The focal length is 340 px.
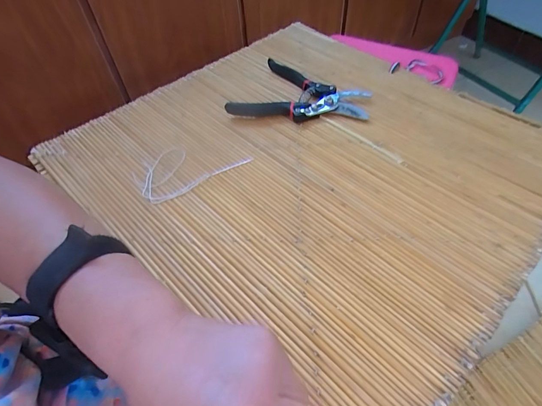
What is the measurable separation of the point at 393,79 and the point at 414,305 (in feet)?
1.222

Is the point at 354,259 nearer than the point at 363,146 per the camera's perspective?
Yes

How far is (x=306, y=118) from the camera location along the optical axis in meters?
0.464

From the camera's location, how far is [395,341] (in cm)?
27.5

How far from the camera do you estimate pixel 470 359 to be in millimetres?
259

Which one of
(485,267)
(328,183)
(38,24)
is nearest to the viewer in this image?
(485,267)

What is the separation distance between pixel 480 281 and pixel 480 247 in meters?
0.039

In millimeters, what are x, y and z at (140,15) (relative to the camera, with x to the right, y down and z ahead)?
(-289, -419, 774)

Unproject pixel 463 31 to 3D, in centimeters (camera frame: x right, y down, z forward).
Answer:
(89.1, -79.2, 148.5)

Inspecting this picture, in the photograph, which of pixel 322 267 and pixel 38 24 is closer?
pixel 322 267

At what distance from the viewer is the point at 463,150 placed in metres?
0.411

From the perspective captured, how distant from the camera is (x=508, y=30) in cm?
126.2

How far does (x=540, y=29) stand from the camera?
1.236 meters

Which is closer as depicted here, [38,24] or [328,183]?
[328,183]

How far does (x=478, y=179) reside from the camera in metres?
0.382

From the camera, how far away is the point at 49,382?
31.3 cm

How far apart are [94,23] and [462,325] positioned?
89.0cm

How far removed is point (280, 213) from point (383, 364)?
0.180m

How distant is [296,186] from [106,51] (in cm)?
68.5

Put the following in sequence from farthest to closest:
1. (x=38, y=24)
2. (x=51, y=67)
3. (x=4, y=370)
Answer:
(x=51, y=67)
(x=38, y=24)
(x=4, y=370)

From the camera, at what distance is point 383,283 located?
310mm

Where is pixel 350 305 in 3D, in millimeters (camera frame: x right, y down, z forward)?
(73, 93, 300)

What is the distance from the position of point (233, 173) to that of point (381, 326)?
241 millimetres
